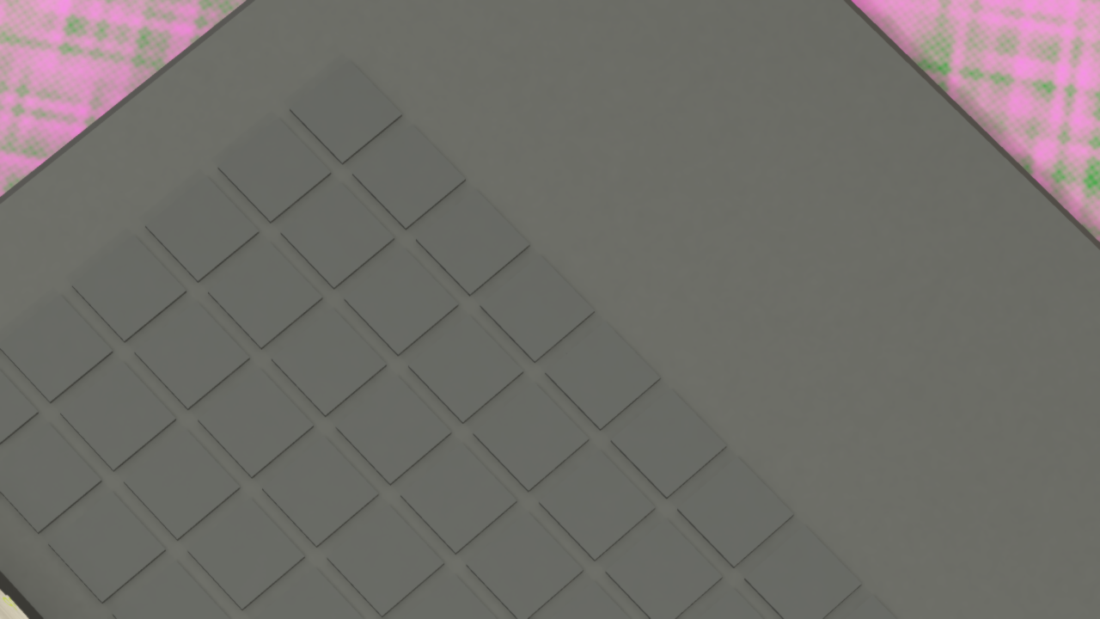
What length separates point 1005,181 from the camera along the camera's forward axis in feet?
2.891

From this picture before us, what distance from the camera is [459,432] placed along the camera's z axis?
2.819ft

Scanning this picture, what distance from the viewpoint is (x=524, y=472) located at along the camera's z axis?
855 millimetres

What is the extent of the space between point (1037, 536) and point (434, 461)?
4.65 inches

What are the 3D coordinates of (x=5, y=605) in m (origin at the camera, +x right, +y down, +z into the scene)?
(-0.103, 0.056, 0.829)

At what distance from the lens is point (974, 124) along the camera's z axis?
0.887m

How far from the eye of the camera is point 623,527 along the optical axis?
0.852 meters

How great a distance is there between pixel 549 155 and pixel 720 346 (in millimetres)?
53

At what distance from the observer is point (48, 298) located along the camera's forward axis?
34.15 inches

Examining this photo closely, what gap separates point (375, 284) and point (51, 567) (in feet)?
0.279

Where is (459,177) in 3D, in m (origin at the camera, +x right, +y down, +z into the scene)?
(-0.018, -0.026, 0.878)

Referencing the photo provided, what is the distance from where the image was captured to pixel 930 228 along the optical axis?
877mm

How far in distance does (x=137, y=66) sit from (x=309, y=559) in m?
0.116

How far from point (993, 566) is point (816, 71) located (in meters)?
0.109

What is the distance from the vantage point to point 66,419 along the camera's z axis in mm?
857

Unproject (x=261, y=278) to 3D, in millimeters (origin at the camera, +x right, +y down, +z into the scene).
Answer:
(-57, -6, 869)

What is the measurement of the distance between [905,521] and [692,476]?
4.2 cm

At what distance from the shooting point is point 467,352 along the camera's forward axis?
864mm
